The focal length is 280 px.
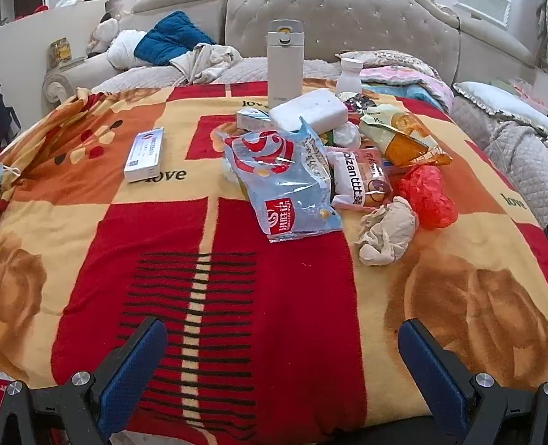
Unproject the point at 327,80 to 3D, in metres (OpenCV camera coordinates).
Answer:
(0.134, -0.368, 0.634)

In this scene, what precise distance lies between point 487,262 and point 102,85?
1739 mm

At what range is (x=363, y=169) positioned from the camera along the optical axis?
279mm

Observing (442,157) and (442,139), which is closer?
(442,157)

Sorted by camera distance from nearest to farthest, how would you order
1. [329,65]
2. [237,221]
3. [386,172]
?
[237,221]
[386,172]
[329,65]

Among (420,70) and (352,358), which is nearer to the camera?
(352,358)

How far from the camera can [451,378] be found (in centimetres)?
6.2

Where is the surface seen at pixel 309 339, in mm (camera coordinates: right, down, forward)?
(24, 80, 177)

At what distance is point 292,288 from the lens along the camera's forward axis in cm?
20.6

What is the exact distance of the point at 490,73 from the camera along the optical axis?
124.8 centimetres

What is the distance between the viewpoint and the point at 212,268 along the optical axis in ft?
0.728

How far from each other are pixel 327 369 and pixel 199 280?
12.0cm

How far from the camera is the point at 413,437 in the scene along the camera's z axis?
4.89 inches

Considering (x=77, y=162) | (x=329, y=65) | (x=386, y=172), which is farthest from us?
(x=329, y=65)

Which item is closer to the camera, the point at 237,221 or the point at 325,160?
the point at 325,160

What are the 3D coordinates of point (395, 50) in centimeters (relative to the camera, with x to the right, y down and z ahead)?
(70.3, -104.1, 129.1)

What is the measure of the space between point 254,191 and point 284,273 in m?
0.068

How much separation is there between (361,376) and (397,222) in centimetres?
12.6

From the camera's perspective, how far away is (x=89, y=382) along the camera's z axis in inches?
2.33

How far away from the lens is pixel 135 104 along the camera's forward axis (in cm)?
53.4

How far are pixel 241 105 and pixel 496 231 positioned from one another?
46.0 centimetres

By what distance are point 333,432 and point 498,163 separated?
1.331 meters

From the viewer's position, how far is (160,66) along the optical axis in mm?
1294
